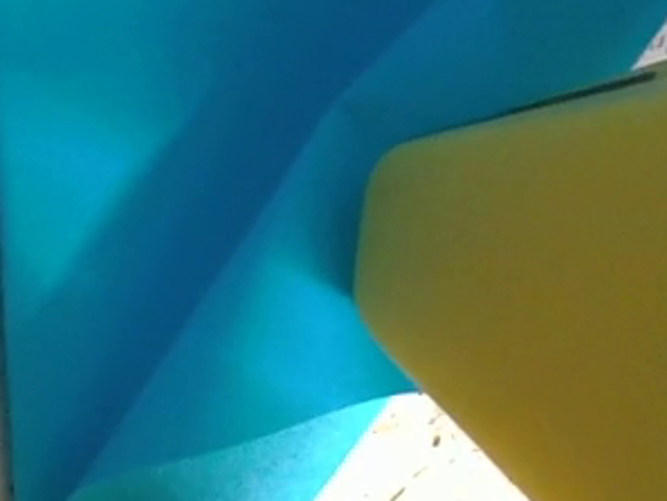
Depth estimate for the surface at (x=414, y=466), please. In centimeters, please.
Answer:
13.1cm
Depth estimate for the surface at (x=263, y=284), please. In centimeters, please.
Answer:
8.1cm
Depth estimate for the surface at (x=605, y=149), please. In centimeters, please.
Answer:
5.5cm
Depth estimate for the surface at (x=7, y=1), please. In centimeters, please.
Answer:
6.3cm
